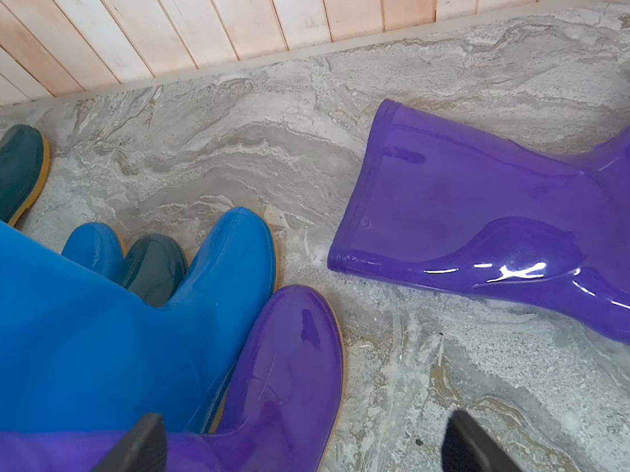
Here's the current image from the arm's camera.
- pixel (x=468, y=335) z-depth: 13 in
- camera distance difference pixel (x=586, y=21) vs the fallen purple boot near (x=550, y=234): 5 in
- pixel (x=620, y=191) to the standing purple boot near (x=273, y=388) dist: 12 in
